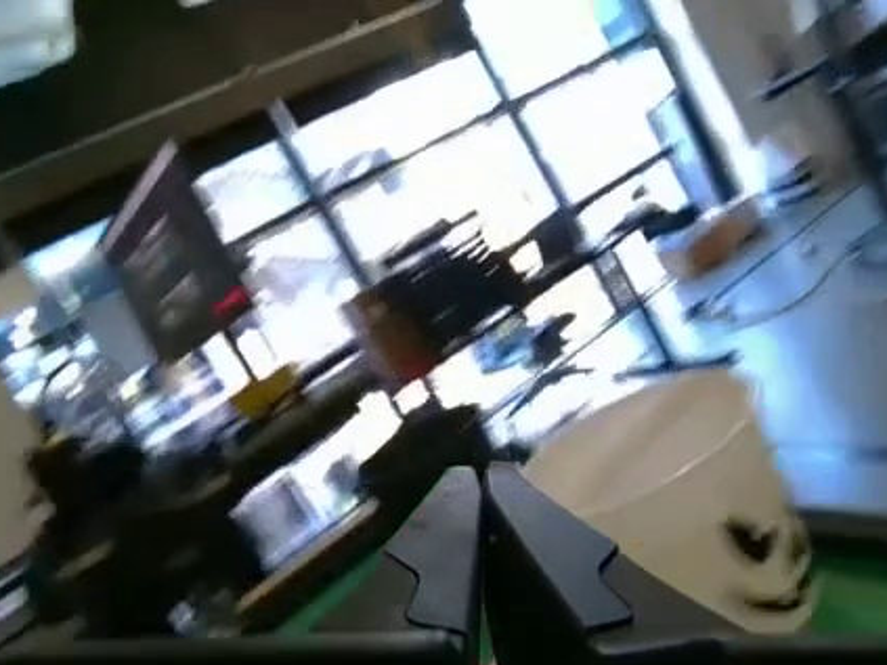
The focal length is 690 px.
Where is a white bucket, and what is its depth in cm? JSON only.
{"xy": [634, 473], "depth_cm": 45.2}
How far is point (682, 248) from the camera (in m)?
4.555
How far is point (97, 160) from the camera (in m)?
3.539
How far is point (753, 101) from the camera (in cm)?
436.2
